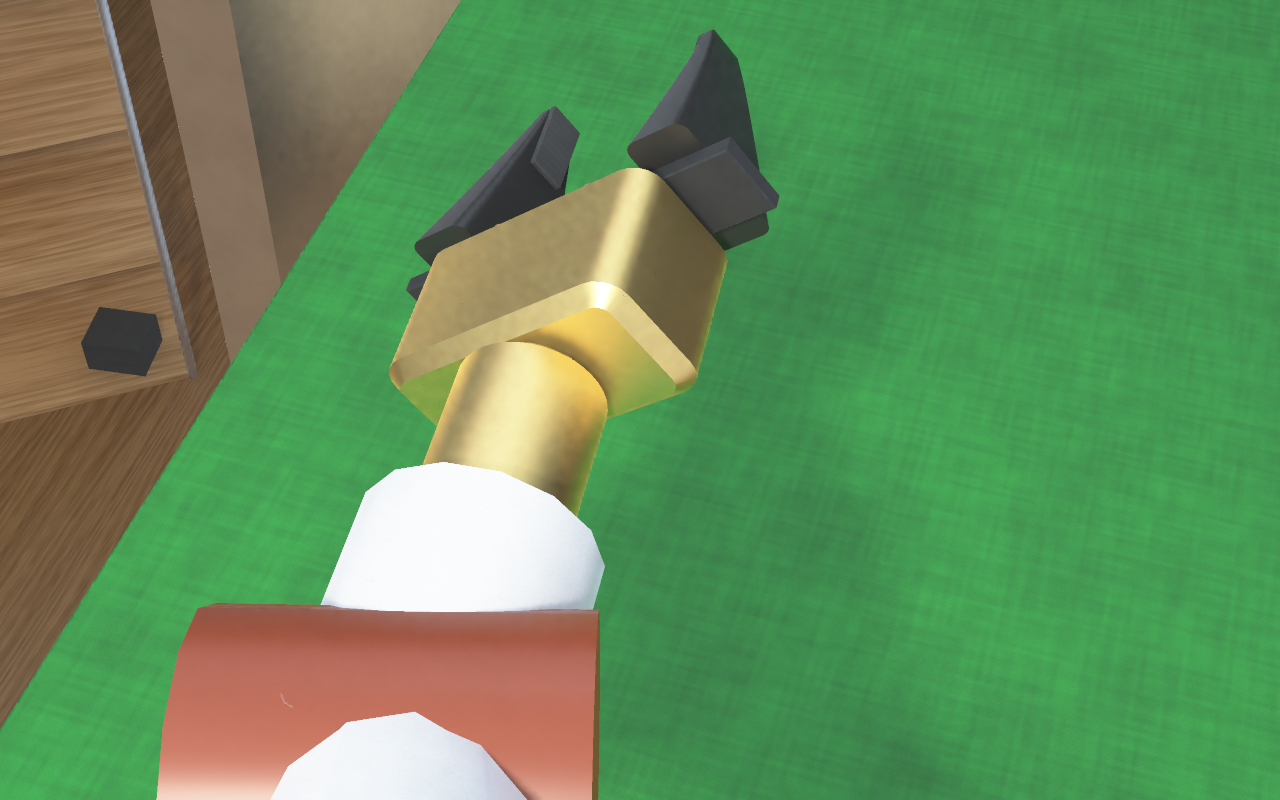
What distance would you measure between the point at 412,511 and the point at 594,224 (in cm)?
9.9

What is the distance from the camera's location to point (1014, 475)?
89.5cm

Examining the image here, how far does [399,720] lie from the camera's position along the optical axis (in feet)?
1.26

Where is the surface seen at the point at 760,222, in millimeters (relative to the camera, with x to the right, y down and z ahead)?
(34, -50, 520)

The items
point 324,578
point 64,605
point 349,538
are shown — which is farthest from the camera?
point 64,605

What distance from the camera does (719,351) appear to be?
947 millimetres

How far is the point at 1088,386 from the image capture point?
93.4cm

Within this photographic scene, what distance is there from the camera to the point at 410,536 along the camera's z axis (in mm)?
431

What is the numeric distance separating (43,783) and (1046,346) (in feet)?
1.72

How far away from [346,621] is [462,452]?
0.216 ft

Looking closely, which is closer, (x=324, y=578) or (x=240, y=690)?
(x=240, y=690)

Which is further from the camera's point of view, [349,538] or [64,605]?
[64,605]

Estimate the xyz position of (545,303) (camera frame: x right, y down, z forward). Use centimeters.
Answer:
(-2.4, -2.5, 48.1)

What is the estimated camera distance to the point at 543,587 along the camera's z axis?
1.419 ft

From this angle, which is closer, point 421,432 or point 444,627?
point 444,627

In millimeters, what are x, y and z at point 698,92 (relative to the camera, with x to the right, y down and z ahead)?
(16, -86, 520)

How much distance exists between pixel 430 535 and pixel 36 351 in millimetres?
1884

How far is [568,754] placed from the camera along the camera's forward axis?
38.4cm

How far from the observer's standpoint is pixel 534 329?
1.587 ft

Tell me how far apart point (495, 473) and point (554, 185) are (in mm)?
168

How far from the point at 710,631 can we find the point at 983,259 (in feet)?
0.94

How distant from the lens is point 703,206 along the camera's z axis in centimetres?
51.2

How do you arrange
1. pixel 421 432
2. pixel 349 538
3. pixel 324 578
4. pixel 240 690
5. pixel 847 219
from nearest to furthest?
pixel 240 690 < pixel 349 538 < pixel 324 578 < pixel 421 432 < pixel 847 219
